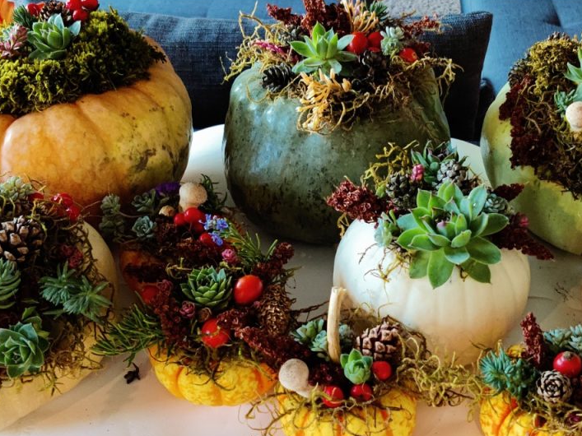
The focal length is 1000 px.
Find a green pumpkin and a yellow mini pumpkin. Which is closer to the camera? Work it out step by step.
Green pumpkin: at (307, 158), depth ≈ 83.8 cm
Yellow mini pumpkin: at (216, 390), depth ≈ 75.2 cm
Compare the depths: 75.2 < 83.8
Closer: yellow mini pumpkin
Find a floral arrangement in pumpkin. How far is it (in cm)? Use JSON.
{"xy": [196, 288], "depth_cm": 74.8}
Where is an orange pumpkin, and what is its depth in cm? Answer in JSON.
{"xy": [64, 137], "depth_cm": 80.5}
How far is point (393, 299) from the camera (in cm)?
74.7
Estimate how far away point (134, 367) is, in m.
0.822
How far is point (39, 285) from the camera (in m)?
0.721
